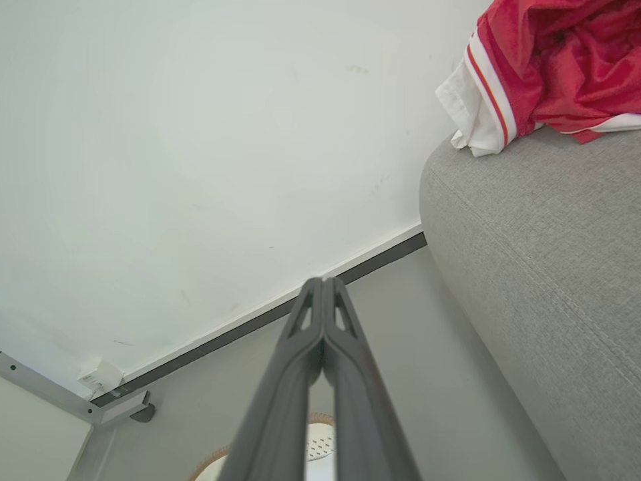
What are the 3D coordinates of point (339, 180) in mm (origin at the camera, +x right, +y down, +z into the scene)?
(40, -129, 721)

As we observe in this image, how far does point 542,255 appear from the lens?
0.238 metres

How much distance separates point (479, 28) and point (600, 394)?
0.945 ft

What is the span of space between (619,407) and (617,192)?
0.143 m

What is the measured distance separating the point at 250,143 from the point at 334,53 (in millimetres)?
227

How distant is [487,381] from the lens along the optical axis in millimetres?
502

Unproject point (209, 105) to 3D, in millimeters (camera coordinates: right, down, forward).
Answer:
(-207, -252, 631)

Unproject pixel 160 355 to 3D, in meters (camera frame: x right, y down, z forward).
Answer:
(-0.484, 0.345, 0.962)

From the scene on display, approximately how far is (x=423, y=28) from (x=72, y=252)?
886 millimetres

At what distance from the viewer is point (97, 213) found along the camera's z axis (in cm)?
72.4

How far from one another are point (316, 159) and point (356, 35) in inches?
9.02

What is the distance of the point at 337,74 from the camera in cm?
61.8

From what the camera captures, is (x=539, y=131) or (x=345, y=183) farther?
(x=345, y=183)

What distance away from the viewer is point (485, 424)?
0.456 m

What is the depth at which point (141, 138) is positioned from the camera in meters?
0.653

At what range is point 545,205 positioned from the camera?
25.7 cm

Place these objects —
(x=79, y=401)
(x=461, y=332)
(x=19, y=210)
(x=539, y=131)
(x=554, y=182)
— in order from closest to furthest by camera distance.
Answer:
(x=554, y=182)
(x=539, y=131)
(x=461, y=332)
(x=19, y=210)
(x=79, y=401)

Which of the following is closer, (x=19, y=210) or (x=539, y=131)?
(x=539, y=131)

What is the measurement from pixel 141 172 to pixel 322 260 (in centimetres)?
44.0

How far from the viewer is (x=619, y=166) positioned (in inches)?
8.98

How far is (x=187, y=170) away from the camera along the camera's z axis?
691 mm

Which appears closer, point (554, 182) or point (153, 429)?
point (554, 182)

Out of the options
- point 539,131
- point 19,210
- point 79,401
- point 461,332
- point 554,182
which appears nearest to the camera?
point 554,182
